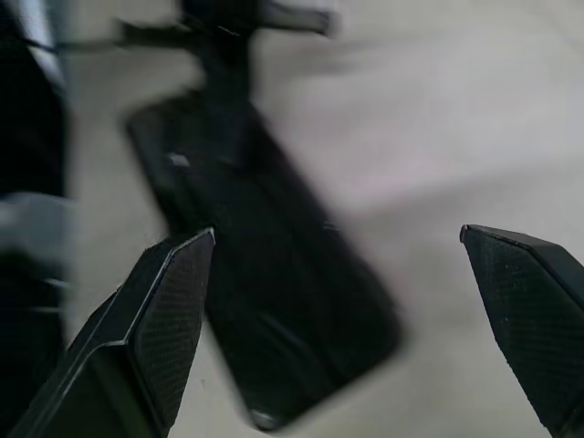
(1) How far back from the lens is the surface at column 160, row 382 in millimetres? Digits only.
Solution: 65
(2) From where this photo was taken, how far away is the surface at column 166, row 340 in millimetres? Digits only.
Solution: 68
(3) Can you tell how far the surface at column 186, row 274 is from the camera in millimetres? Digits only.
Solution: 81
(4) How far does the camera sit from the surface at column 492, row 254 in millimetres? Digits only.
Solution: 87
